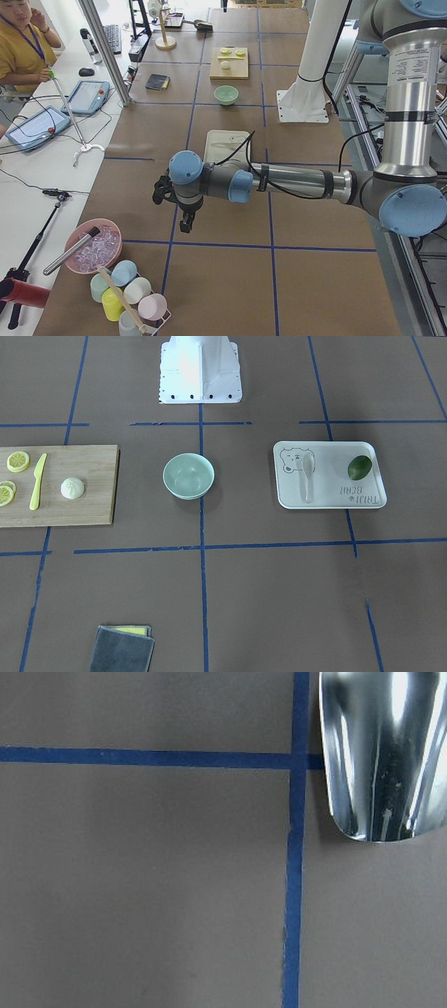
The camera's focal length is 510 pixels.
Prompt: How far off is the metal scoop near x=404, y=701 from whoever took this picture?
Response: About 0.310 metres from the camera.

Prompt: How much is the distance from the metal scoop near x=404, y=701 to pixel x=404, y=939?
Response: roughly 0.147 metres

Prompt: Compute the depth of pixel x=46, y=784 in camera coordinates.
Response: I'd estimate 0.327 metres.

Prompt: In this picture, how far from the camera is pixel x=291, y=815?
Response: Looks like 0.331 metres.

Prompt: More than 0.7 metres between the camera and pixel x=315, y=875? (yes/no)
Response: no

Prompt: What's the z-distance of pixel x=120, y=862 from the camera?
Response: I'd estimate 0.326 metres.

Prompt: Depth of pixel x=375, y=765 from the viewer?
Response: I'd say 0.315 metres.

Prompt: So how far away from us is pixel x=404, y=939 in this picture?
Response: About 0.330 metres.

